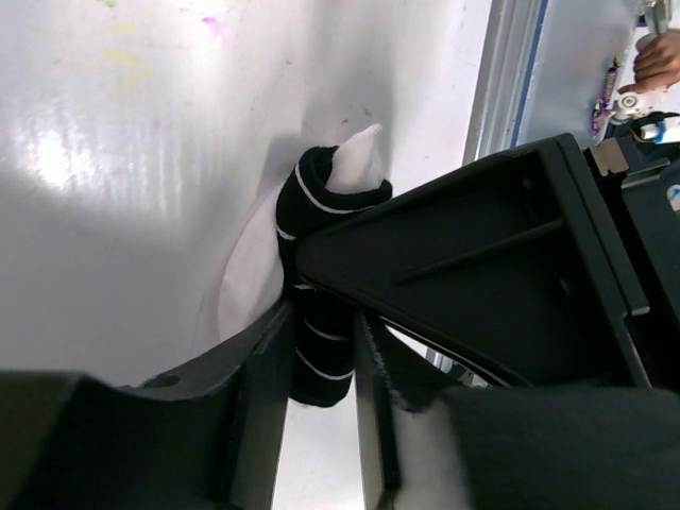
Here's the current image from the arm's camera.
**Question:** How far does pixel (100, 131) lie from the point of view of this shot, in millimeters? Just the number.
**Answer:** 94

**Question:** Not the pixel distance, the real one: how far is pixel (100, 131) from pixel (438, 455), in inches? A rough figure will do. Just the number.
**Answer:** 4

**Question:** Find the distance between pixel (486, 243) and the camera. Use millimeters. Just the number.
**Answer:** 118

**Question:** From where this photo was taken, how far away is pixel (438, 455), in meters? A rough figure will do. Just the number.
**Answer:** 0.04

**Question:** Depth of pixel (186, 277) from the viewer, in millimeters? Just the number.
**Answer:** 124

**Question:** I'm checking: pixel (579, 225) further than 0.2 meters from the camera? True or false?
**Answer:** False.

